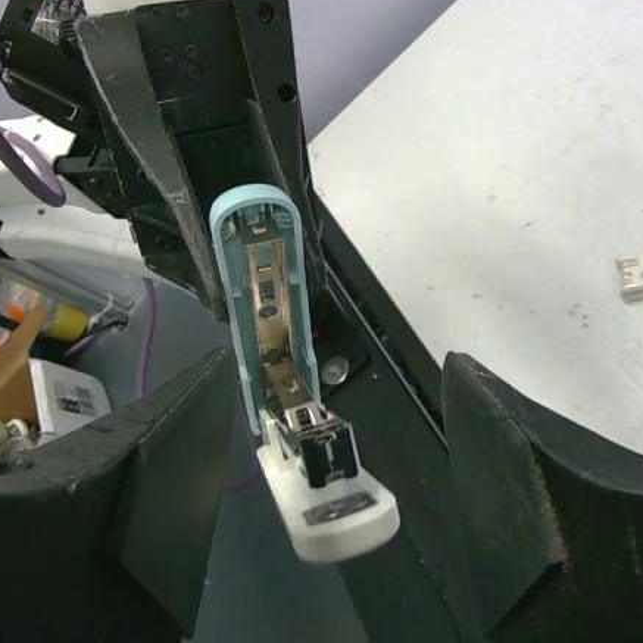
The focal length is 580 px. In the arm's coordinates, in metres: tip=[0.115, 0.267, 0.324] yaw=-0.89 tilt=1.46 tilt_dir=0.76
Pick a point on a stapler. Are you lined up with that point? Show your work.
Stapler: pixel (268, 305)
Spot straight below the gripper: (624, 535)
Offset right in the picture ≈ -0.041 m
Offset up in the picture ≈ 0.037 m
Picture right, in the arm's axes = (cos(yaw), sin(yaw)) = (cos(-0.89), sin(-0.89)) = (0.629, -0.777)
Picture up, in the arm's axes = (-sin(yaw), cos(yaw)) = (0.777, 0.629)
Move = offset right × picture right + offset up × picture up = -0.041 × (0.629, -0.777) + 0.037 × (0.777, 0.629) = (0.003, 0.055) m
Target = tip + move = (0.115, 0.267) + (0.003, 0.055) = (0.118, 0.322) m
Length of the move = √(0.003² + 0.055²) = 0.055 m
Lined up (within 0.02 m)? 0.055 ≥ 0.02, so no
